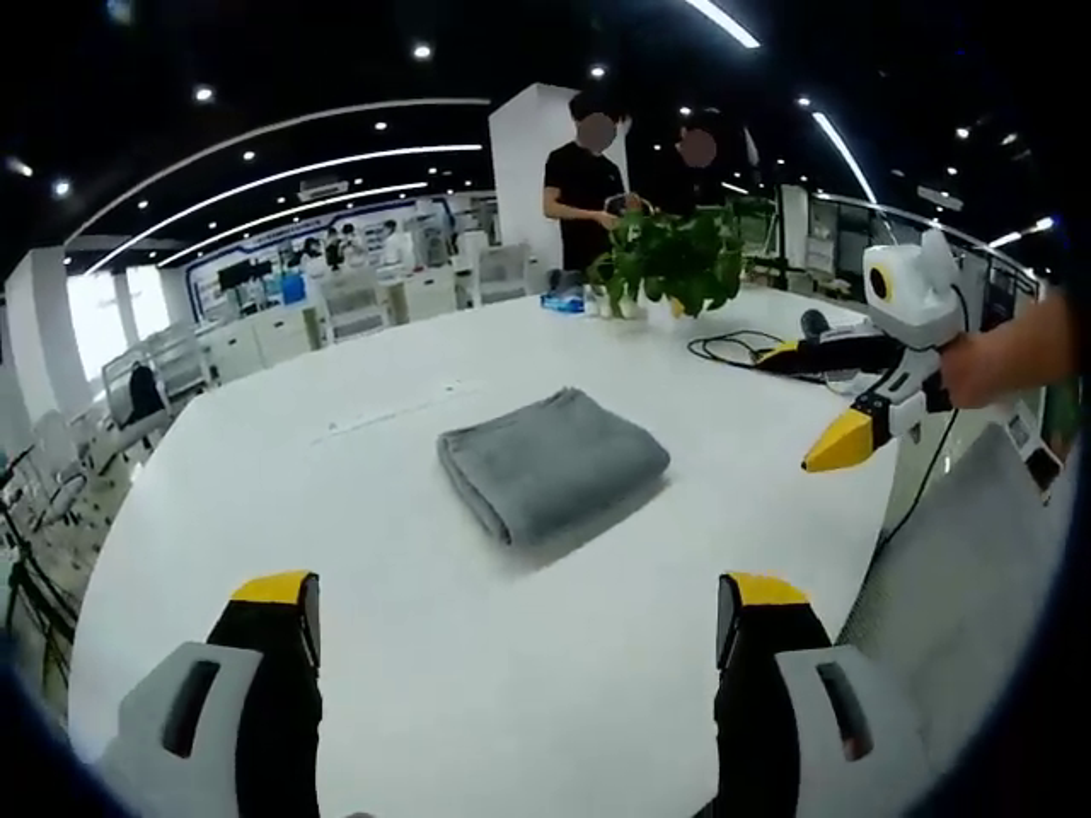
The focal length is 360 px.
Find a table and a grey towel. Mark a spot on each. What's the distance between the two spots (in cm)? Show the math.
Table: pixel (427, 682), depth ≈ 18.0 cm
Grey towel: pixel (551, 462), depth ≈ 33.1 cm
Gap across the image ≈ 15.6 cm
Depth gap = 33.1 - 18.0 = 15.1 cm
Distance = √(gap across the image² + depth gap²) = √(15.6² + 15.1²) = 21.7 cm
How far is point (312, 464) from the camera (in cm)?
41.1
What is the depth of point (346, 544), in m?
0.293
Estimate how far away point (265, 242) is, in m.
4.291
